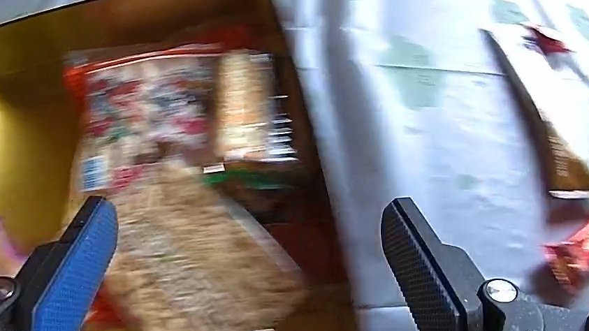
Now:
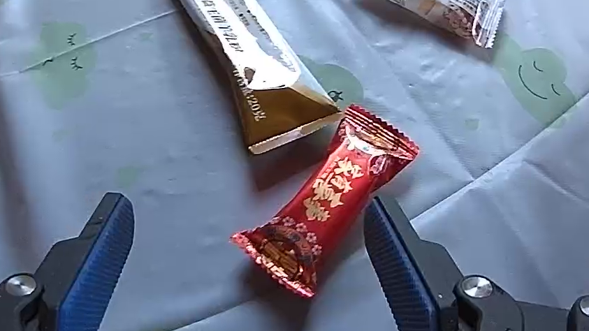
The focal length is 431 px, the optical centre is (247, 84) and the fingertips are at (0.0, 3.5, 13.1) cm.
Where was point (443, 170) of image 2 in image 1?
out of view
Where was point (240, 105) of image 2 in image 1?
[549, 162]
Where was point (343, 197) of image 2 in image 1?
out of view
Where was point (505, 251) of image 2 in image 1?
out of view
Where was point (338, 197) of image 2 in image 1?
out of view
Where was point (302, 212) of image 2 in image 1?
[581, 244]
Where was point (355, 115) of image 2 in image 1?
out of view
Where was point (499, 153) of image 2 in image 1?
out of view
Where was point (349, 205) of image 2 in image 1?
out of view
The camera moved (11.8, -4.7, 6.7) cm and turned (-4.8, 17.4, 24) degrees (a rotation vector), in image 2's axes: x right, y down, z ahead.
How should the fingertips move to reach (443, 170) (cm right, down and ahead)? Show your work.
In image 1: out of view, so can't triangulate
Depth ≈ 17.1 cm
Right of the camera ≈ 8.5 cm
Down from the camera ≈ 3.7 cm
Offset = (right, down, depth) − fingertips = (8.5, 3.7, 17.1) − (0.0, 3.5, 13.1) = (8.5, 0.2, 4.0) cm
Would the fingertips close on that exact spot? no
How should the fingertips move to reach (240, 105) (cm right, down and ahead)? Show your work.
In image 1: (549, 162)
Lens distortion: too large to triangulate
Depth ≈ 19.3 cm
Right of the camera = (x − centre x) × depth ÷ focal length = (240 − 247) × 19.3 ÷ 431 = -0.3 cm
Down from the camera = (y − centre y) × depth ÷ focal length = (105 − 84) × 19.3 ÷ 431 = 0.9 cm
Offset = (right, down, depth) − fingertips = (-0.3, 0.9, 19.3) − (0.0, 3.5, 13.1) = (-0.3, -2.6, 6.2) cm
Would the fingertips close on that exact spot? no
